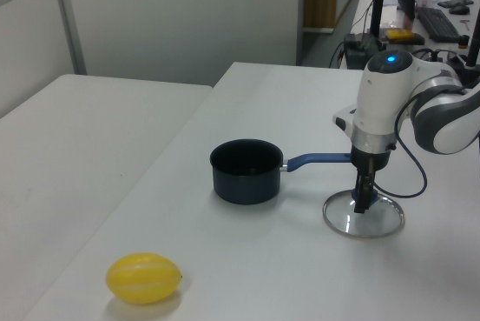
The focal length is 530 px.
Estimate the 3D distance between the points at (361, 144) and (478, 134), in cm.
20.2
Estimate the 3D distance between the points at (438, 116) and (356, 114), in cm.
16.5
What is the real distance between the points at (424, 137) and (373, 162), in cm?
15.4
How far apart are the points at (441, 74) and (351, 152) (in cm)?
21.9
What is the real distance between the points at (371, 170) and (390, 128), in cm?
11.2
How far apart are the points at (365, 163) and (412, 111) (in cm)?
14.7
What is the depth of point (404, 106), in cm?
92.8
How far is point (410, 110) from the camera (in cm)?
92.0
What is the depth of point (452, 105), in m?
0.844
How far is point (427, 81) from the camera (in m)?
0.902
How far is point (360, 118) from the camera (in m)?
0.965
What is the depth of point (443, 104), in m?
0.854
